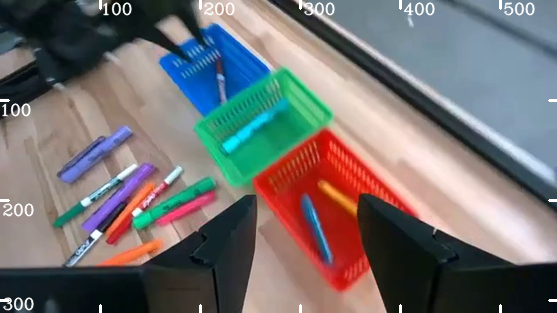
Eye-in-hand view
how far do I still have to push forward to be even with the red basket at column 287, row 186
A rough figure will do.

242 mm.

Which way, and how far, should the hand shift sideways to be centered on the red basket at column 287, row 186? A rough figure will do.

5 mm to the left.

